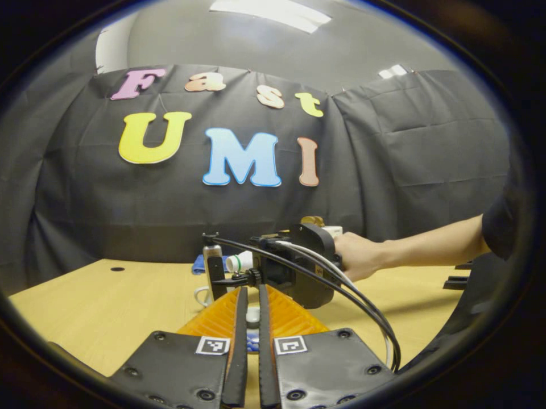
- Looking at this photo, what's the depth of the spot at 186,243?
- about 67.1 centimeters
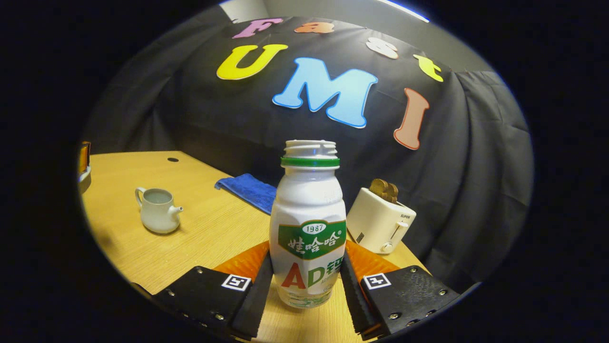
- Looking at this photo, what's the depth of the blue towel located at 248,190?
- about 46.6 centimeters
